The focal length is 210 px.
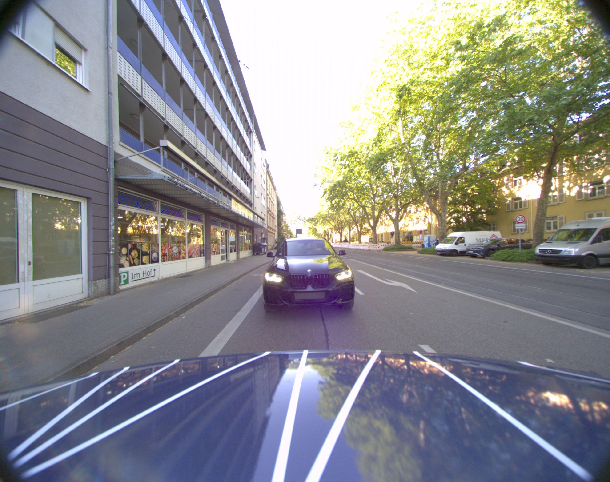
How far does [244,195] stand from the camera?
68.7 feet

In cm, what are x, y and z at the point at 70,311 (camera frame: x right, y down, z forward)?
(-515, 150, 469)

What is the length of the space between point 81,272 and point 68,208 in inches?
58.6

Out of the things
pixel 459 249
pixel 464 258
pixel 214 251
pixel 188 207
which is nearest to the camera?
pixel 188 207

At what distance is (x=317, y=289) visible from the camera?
162 inches

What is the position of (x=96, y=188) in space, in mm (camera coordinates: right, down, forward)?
(-5248, -1364, 5352)

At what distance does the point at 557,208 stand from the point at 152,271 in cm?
3615

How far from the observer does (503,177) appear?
28.9 metres

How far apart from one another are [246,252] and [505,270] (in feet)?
64.1

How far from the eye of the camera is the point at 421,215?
47.2m

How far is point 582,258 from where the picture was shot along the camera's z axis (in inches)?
422

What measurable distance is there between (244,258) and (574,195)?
33446mm

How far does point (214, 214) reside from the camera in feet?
41.7

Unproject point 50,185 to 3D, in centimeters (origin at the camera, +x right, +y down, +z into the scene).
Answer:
(-517, -118, 433)

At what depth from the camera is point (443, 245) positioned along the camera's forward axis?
2098 centimetres

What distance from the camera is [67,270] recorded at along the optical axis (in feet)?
15.7

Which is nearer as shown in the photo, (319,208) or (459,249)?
(459,249)

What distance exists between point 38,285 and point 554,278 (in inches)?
625

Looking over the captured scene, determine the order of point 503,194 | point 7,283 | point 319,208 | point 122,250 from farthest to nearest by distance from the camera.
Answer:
point 319,208
point 503,194
point 122,250
point 7,283

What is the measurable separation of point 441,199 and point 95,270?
28369 mm

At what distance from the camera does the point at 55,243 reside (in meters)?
4.58

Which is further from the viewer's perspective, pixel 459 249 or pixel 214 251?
pixel 459 249

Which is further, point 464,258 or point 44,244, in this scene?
point 464,258
